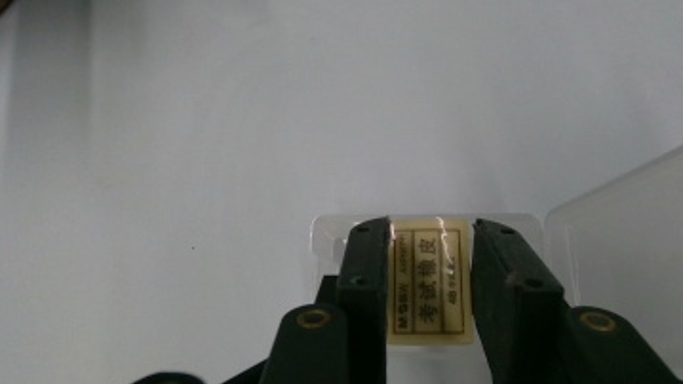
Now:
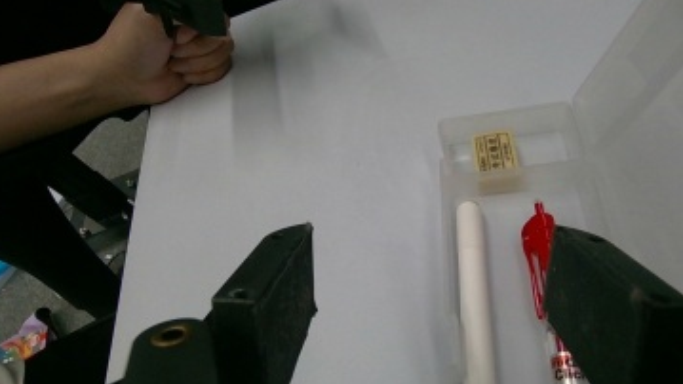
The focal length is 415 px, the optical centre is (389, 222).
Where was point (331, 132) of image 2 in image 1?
[162, 169]
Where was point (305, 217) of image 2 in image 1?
[98, 343]
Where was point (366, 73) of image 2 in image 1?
[232, 52]
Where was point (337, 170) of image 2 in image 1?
[160, 253]
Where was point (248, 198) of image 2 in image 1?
[13, 285]
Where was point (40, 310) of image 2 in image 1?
out of view
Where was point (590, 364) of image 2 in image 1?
on the gripper
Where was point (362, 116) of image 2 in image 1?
[213, 146]
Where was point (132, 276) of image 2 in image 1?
out of view
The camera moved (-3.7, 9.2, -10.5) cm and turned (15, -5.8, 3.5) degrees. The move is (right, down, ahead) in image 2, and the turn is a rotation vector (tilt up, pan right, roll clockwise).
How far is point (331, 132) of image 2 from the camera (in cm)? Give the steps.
Match in image 1: (162, 169)
Lens distortion: small
With the camera's turn undone = (162, 169) rotated by (-15, 5.8, -3.5) degrees = (214, 290)
Disparity in y = 290 - 132 = 158 px
Pixels from centre = 290 - 222 = 68 px
Depth = (focal length · move down - pixels from centre · move ahead) / disparity = (415 · 9.2 - 68 · (-10.5)) / 158 = (3818 - (-714)) / 158 = 4532 / 158 = 28.7 cm
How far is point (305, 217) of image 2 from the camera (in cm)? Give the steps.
Match in image 1: (98, 343)
Lens distortion: small
With the camera's turn undone = (98, 343) rotated by (-15, 5.8, -3.5) degrees = (138, 479)
Disparity in y = 479 - 217 = 262 px
Pixels from centre = 479 - 222 = 257 px
Depth = (focal length · move down - pixels from centre · move ahead) / disparity = (415 · 9.2 - 257 · (-10.5)) / 262 = (3818 - (-2698.5)) / 262 = 6516.5 / 262 = 24.9 cm
